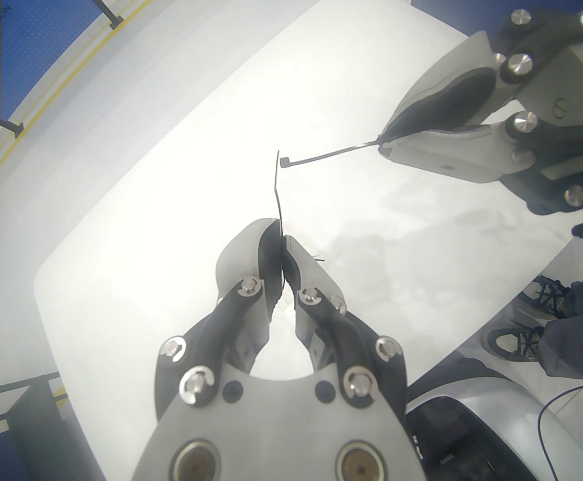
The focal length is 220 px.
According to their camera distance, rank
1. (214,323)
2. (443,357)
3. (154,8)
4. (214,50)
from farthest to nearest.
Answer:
(154,8), (214,50), (443,357), (214,323)

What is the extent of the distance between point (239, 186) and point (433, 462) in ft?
2.984

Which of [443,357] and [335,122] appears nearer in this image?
[443,357]

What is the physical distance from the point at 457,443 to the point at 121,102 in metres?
2.580

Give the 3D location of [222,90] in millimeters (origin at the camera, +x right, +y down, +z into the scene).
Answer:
(-123, -303, 431)

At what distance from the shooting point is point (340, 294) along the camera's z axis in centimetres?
9.1

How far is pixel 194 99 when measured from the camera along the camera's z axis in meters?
1.383

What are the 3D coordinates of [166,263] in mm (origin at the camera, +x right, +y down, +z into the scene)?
(-212, 41, 392)

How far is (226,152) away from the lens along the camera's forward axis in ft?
1.321

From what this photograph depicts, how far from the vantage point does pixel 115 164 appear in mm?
1467

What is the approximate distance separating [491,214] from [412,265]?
0.126 m

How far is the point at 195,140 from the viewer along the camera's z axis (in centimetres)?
42.6

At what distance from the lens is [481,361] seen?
728 millimetres

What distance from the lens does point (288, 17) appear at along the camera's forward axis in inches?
52.26

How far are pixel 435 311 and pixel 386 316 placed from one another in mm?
62

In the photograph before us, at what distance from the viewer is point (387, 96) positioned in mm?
345

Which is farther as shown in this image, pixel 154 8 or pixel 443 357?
pixel 154 8
